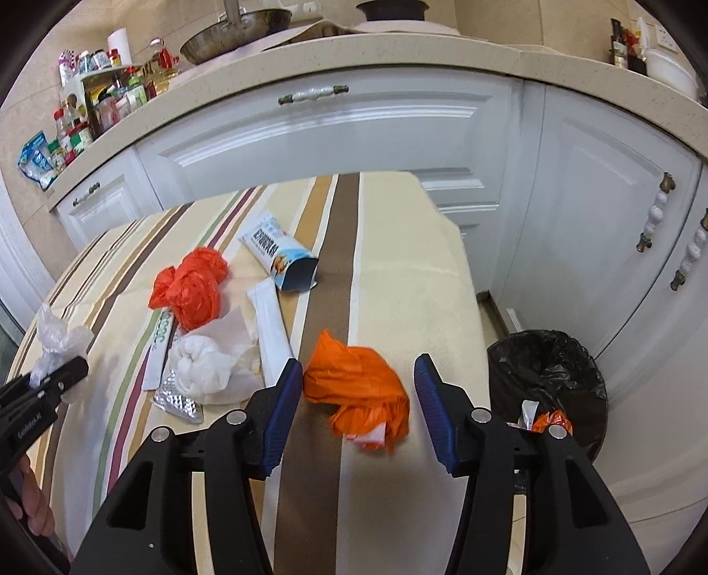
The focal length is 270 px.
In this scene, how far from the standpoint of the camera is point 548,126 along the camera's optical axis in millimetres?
336

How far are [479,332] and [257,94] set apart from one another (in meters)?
0.482

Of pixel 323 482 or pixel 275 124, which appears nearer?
pixel 323 482

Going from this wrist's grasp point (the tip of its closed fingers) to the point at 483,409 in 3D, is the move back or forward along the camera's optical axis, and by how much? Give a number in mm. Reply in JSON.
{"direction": "back", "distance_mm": 52}

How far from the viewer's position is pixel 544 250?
0.469 m

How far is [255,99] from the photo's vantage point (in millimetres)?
352

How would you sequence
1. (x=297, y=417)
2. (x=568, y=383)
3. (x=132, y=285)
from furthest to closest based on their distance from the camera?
(x=568, y=383)
(x=132, y=285)
(x=297, y=417)

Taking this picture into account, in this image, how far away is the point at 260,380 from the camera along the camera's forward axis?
0.147m

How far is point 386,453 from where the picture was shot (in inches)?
4.50

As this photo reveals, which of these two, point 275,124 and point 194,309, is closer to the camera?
point 194,309

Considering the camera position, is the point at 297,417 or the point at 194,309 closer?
the point at 297,417

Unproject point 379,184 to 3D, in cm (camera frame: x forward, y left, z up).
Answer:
(31.3, -2.6, 13.8)

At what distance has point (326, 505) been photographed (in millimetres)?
98

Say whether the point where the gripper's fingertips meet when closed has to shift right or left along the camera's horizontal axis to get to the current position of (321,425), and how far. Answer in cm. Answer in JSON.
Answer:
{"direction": "left", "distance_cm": 2.0}

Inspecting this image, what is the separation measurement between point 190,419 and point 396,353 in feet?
0.428

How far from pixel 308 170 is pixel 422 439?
0.490 metres

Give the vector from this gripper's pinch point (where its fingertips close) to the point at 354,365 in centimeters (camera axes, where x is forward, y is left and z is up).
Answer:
(-1.0, 0.3, 0.6)

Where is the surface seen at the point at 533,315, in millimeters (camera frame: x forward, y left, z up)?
(546, -417, -44)

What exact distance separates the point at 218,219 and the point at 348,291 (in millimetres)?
235

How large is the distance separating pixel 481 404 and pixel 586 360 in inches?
15.53

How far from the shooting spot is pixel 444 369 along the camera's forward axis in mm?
141

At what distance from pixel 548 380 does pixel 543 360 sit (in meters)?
0.038

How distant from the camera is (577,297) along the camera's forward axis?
378mm

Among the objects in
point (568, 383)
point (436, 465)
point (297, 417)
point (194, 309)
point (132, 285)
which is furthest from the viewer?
point (568, 383)

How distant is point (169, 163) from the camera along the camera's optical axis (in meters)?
0.407

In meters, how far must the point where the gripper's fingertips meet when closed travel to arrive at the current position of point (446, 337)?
0.059

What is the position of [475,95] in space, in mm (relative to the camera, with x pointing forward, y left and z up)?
(373, -223, 382)
